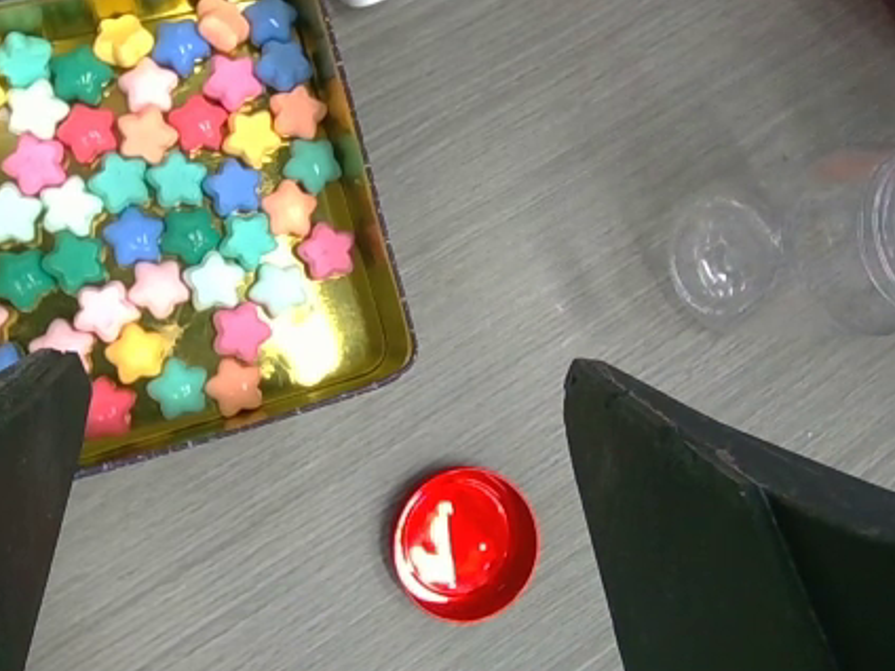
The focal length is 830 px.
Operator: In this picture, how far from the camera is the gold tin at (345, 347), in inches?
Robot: ~13.6 in.
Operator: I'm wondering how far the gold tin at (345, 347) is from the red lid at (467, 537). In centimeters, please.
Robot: ~10.0 cm.
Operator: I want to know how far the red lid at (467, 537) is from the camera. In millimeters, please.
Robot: ~359 mm.
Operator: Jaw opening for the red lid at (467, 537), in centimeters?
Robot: ~6.4 cm.
